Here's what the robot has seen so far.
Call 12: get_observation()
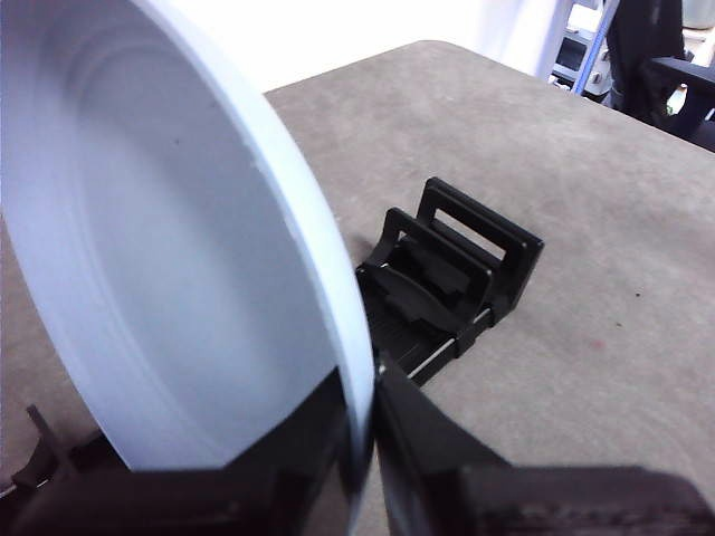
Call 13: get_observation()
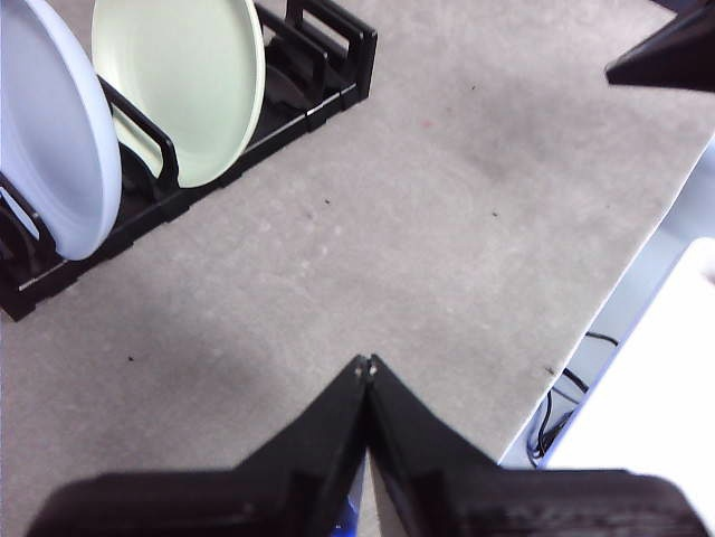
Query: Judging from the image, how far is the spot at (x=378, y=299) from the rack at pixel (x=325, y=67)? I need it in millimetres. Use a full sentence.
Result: The spot at (x=378, y=299) and the rack at pixel (x=325, y=67) sit about 228 mm from each other.
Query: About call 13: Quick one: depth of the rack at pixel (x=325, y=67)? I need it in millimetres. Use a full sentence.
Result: The range from the camera to the rack at pixel (x=325, y=67) is 483 mm.
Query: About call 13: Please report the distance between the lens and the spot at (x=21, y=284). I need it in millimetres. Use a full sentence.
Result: The camera is separated from the spot at (x=21, y=284) by 380 mm.
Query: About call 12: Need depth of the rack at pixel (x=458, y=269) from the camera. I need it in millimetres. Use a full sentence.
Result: The scene depth at the rack at pixel (x=458, y=269) is 400 mm.
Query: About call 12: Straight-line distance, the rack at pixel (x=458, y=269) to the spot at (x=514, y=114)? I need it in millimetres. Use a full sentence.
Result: The distance of the rack at pixel (x=458, y=269) from the spot at (x=514, y=114) is about 433 mm.
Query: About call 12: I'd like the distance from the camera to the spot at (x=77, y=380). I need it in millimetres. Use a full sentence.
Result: As far as I can tell, the spot at (x=77, y=380) is 207 mm from the camera.
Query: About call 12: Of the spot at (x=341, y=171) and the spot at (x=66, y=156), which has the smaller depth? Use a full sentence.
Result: Comparing the spot at (x=341, y=171) with the spot at (x=66, y=156), the nearer to the camera is the spot at (x=66, y=156).
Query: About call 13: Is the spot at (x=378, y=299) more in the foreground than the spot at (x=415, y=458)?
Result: no
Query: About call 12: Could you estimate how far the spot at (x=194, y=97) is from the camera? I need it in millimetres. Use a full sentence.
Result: In camera coordinates, the spot at (x=194, y=97) has a depth of 132 mm.
